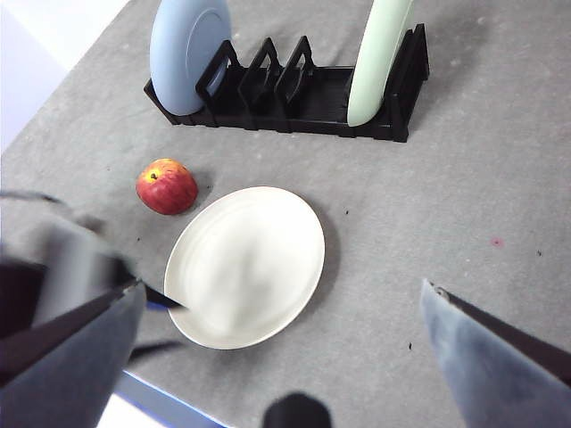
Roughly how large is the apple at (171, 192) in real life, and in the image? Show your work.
Physical size ≈ 7.7 cm
Opposite edges: (146, 167), (187, 208)
Apparent size = √((187 − 146)² + (208 − 167)²) = 58 px
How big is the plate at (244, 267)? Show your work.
Physical size ≈ 20.0 cm
Opposite edges: (181, 331), (308, 205)
Apparent size = √((308 − 181)² + (331 − 205)²) = 179 px
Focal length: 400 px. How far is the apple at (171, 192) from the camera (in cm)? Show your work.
Distance = focal length × physical size ÷ apparent size = 400 × 7.7 ÷ 58 = 53.1 cm
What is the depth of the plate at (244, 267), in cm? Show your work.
Distance = focal length × physical size ÷ apparent size = 400 × 20.0 ÷ 179 = 44.7 cm
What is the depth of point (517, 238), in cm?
38.8
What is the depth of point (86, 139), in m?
0.753
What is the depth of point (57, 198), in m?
0.687
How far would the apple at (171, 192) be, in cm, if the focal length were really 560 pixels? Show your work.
Distance = focal length × physical size ÷ apparent size = 560 × 7.7 ÷ 58 = 74.3 cm
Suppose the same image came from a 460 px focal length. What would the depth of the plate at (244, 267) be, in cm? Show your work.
Distance = focal length × physical size ÷ apparent size = 460 × 20.0 ÷ 179 = 51.4 cm
